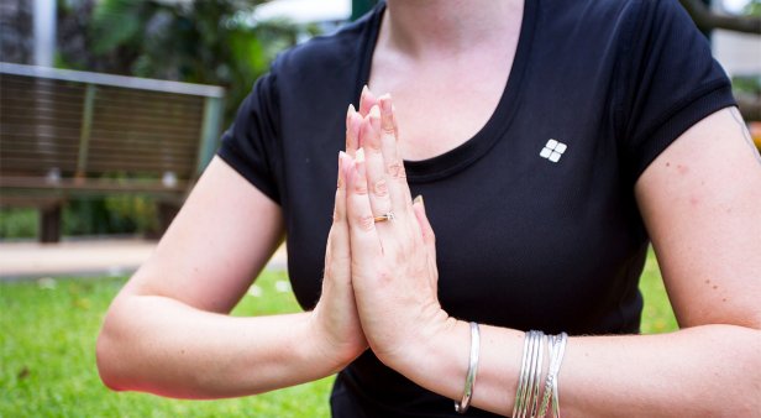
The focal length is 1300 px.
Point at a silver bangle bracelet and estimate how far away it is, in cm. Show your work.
Position in the image: (471, 371)
Edge pixels: (463, 412), (477, 324)
Size in the image = sqrt((477 - 463)^2 + (412 - 324)^2) = 89 px
Physical size: about 6.1 cm
Distance from the camera = focal length * physical size / size in the image = 1300 * 6.1 / 89 = 89.1 cm
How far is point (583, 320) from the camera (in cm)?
99.5
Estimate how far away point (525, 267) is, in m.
0.963
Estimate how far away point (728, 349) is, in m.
0.867
